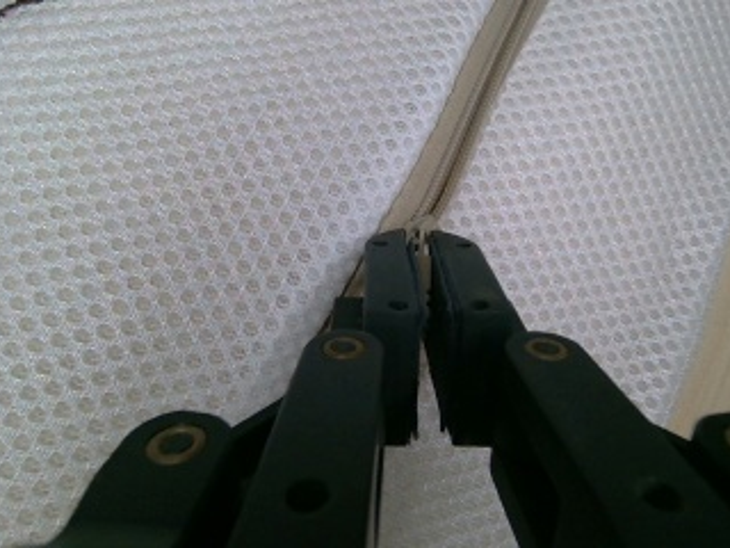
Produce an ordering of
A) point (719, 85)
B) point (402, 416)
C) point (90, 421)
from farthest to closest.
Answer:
point (719, 85) > point (90, 421) > point (402, 416)

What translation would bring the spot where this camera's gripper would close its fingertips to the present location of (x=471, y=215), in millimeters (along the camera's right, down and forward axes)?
(11, -16, 7)

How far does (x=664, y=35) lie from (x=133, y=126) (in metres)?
0.15

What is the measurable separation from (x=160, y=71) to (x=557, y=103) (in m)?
0.10

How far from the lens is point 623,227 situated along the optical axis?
129mm

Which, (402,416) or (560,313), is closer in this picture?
(402,416)

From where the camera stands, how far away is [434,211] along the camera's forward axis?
112mm

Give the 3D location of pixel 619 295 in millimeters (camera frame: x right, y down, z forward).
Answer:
(66, 6, 126)

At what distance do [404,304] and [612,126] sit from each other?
0.304ft

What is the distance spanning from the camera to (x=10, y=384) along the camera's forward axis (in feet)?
0.36

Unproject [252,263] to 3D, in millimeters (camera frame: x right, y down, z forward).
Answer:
(-26, -2, 117)

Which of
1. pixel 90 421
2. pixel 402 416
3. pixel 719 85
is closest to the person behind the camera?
pixel 402 416

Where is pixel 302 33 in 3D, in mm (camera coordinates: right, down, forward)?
(-16, -61, 127)

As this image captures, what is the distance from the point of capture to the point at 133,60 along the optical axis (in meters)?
0.12

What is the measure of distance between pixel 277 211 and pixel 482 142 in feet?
0.18

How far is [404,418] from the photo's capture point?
8.0 centimetres

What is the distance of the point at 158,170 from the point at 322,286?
0.05 m

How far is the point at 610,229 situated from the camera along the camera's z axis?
12.9 cm

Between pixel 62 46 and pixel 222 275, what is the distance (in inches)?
2.63

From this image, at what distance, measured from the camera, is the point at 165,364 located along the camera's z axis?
11.3cm

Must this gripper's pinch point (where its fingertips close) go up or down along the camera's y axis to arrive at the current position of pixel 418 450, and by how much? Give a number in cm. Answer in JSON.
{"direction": "down", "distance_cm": 3.9}

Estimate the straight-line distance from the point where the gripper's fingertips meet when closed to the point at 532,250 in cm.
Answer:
3.3

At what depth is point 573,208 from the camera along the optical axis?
12.8cm

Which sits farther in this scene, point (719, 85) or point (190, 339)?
point (719, 85)

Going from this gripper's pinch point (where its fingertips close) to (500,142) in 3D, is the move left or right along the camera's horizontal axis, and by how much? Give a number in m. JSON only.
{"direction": "right", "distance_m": 0.022}

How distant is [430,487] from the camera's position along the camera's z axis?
0.377ft
